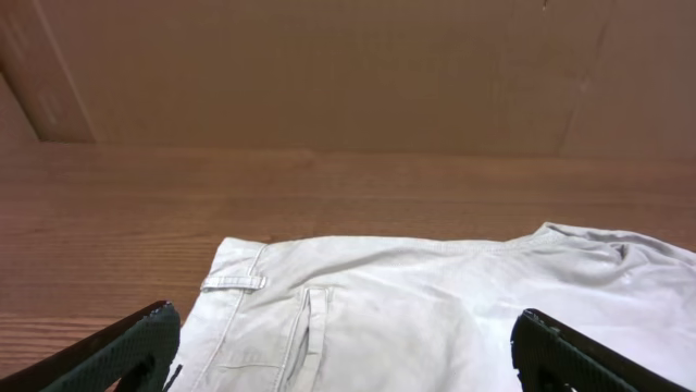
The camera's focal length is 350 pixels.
| depth to the surface at [108, 353] (millimeters) | 68 |
| depth of the surface at [668, 208] (millimeters) | 478 |
| nearer the camera, the surface at [85, 358] or the surface at [24, 76] | surface at [85, 358] |
| the surface at [668, 26] depth value (millimeters) | 506 |
| straight-line distance the surface at [108, 353] to the surface at [668, 208] (millimeters) | 634 |
| less depth (the surface at [200, 360] vs the surface at [109, 279]) | surface at [200, 360] |
